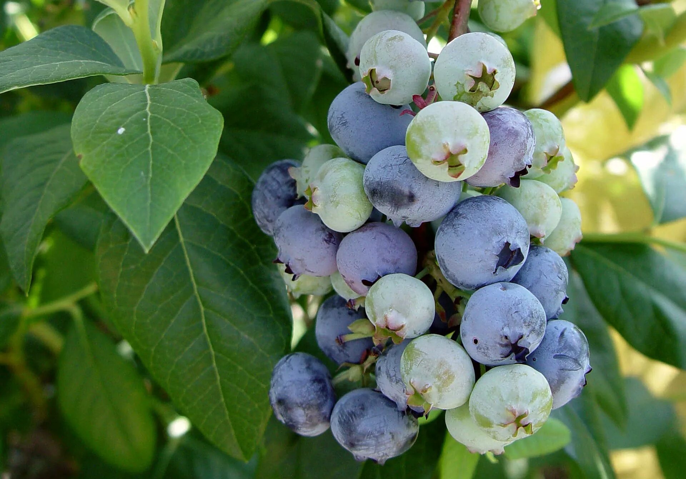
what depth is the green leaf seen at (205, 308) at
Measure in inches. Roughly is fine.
7
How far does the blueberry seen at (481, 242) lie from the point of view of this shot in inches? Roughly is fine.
5
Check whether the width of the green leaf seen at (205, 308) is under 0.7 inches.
No.
